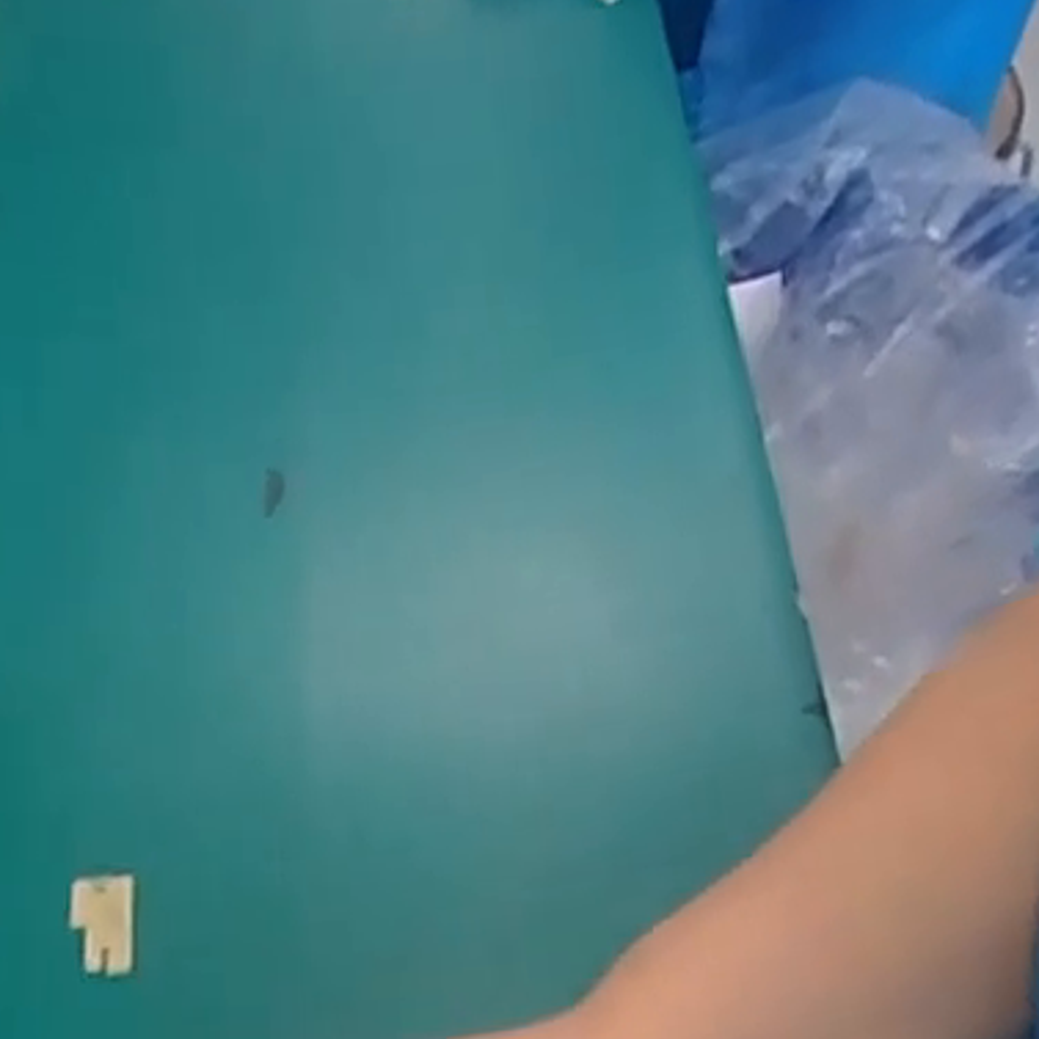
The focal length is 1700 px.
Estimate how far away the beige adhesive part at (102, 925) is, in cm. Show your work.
Edge pixels: (102, 875), (101, 976)
Physical size ~ 2.7 cm
Apparent size = sqrt((102 - 101)**2 + (976 - 875)**2) = 101 px
Depth = focal length * physical size / apparent size = 1700 * 2.7 / 101 = 45.4 cm
